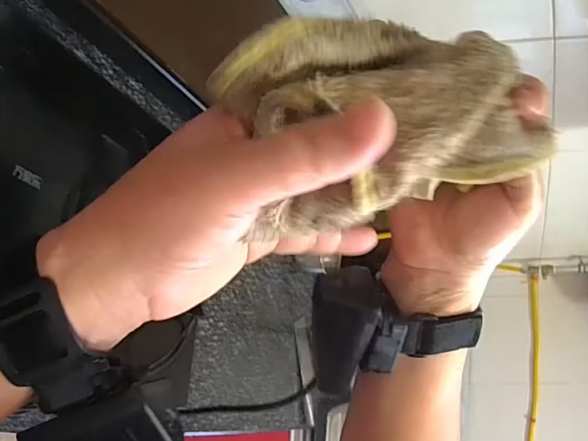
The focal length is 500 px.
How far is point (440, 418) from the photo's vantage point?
278mm

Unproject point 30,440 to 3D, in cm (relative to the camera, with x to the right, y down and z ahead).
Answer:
(-11.2, 9.2, 17.2)

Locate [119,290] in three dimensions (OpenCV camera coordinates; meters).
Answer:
(-0.062, 0.025, 0.168)

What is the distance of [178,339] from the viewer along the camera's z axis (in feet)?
2.575

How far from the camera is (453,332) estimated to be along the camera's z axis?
0.839 ft

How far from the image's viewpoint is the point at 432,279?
0.833ft

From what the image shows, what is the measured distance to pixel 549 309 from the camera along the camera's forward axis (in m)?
1.552

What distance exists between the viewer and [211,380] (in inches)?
35.06

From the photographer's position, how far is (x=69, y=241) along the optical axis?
0.164 meters

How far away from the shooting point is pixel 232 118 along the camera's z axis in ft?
0.589

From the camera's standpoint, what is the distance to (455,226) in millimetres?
238

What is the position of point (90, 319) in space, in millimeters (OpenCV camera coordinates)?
(-75, 36, 169)
